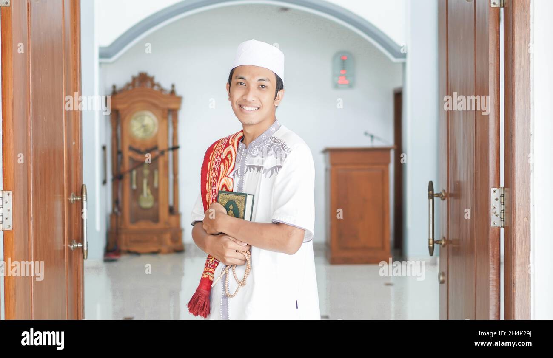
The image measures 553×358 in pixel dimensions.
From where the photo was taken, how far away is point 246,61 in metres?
1.50

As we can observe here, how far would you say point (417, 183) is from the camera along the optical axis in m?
5.50

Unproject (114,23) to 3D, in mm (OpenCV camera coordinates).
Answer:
(-1713, -1648, 5363)

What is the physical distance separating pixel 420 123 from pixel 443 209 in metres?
3.53

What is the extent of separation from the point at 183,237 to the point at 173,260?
0.80m

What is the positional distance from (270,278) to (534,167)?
2.75ft

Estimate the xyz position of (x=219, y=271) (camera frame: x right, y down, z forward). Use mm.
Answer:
(-171, 277, 1511)

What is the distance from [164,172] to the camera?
6199 millimetres

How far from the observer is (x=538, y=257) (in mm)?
1487

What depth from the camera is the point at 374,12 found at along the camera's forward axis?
17.4 feet

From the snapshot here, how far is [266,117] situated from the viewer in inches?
60.2

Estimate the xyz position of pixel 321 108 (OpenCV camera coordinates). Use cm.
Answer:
(59, -93, 665)

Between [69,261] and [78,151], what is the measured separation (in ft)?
1.39

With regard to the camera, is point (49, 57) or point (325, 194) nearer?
point (49, 57)

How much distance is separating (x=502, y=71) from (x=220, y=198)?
3.14ft

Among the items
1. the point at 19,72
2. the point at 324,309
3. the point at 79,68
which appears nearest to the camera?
the point at 19,72

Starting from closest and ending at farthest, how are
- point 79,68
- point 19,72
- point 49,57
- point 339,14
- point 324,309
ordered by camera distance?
1. point 19,72
2. point 49,57
3. point 79,68
4. point 324,309
5. point 339,14

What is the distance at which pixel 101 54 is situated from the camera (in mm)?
5574

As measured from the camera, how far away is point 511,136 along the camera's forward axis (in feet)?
4.94

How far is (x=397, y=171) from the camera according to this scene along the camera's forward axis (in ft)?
21.4

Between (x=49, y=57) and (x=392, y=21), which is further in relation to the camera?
(x=392, y=21)

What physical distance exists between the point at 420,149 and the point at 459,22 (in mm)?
3676

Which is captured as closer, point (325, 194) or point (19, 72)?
point (19, 72)
